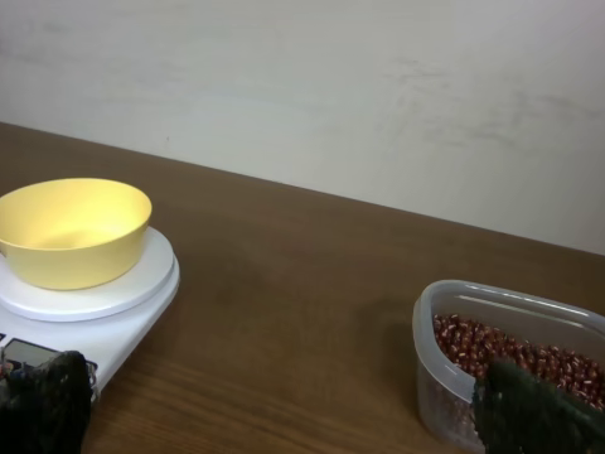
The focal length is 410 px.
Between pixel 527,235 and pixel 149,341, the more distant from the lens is pixel 527,235.
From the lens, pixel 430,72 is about 53.4cm away.
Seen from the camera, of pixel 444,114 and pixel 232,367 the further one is pixel 444,114.
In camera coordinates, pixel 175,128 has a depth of 64.4cm.
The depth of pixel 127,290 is 31.3cm.
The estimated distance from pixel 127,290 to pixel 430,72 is 45.0cm.
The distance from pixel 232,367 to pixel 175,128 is 44.9cm.
